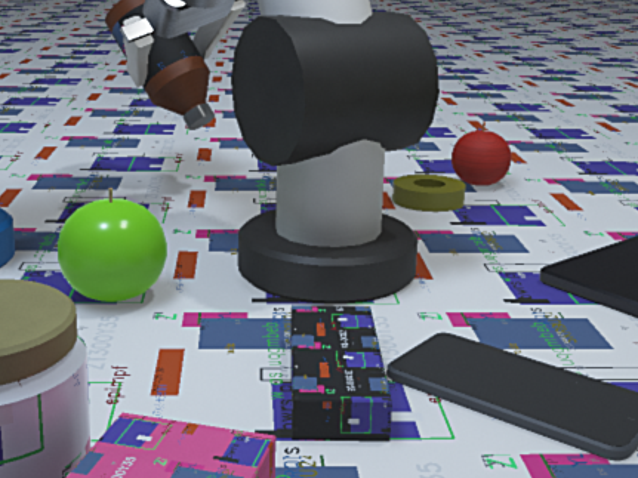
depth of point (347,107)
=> Around 63.9 centimetres.
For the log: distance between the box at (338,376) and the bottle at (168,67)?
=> They're about 48.5 centimetres apart.
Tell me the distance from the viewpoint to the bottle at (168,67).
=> Close to 90.3 centimetres.
